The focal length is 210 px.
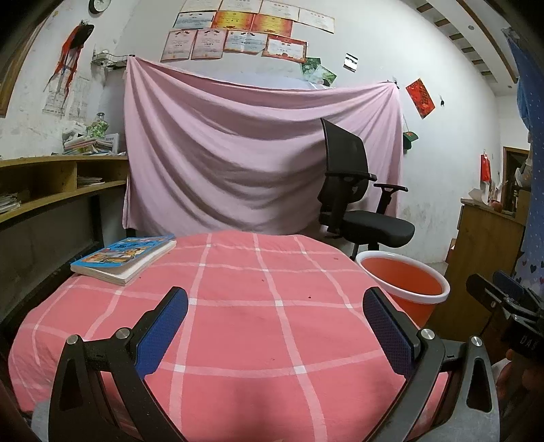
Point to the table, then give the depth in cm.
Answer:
(272, 326), 21.1 cm

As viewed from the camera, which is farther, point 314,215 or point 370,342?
point 314,215

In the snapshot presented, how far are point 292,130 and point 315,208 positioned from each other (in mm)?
503

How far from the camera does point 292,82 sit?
1072 mm

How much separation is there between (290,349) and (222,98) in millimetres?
1213

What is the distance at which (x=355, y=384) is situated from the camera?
0.137 metres

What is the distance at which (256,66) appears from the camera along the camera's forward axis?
1.002 m

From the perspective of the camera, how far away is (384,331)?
0.077 meters

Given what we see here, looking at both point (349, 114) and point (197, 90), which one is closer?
point (197, 90)

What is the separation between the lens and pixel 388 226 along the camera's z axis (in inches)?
32.91

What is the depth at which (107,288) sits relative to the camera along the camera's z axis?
215 millimetres

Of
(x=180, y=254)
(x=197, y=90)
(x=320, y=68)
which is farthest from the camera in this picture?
(x=320, y=68)

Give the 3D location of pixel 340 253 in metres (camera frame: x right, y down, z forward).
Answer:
(0.167, 0.058, 0.494)

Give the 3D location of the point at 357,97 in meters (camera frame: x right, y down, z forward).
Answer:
(0.591, -0.918, 1.150)

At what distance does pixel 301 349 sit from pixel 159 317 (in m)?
0.154

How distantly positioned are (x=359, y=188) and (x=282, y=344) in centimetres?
123.2

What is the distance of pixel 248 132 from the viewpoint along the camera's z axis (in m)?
1.089

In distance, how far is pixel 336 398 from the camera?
12.4 cm
